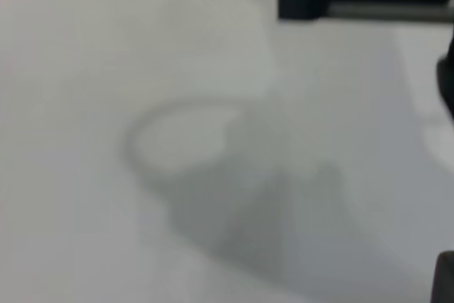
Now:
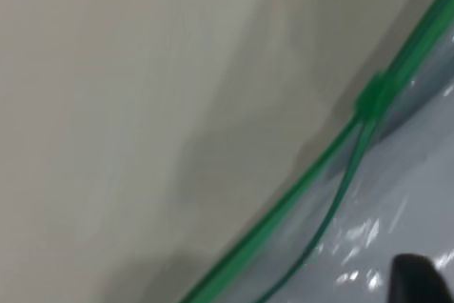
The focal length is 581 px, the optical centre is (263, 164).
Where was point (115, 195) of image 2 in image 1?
out of view
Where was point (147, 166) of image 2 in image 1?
out of view
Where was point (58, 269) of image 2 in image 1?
out of view
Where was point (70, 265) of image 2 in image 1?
out of view
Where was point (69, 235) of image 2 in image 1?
out of view
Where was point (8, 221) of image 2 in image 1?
out of view
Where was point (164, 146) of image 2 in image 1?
out of view
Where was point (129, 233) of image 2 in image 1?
out of view
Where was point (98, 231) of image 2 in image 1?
out of view
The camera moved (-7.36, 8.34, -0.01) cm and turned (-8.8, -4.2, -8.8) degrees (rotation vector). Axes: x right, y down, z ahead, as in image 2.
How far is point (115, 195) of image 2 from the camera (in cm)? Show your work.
Match in image 1: out of view, so can't triangulate
Depth ≈ 20.4 cm
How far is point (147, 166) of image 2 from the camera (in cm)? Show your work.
Match in image 1: out of view, so can't triangulate
Depth ≈ 20.6 cm
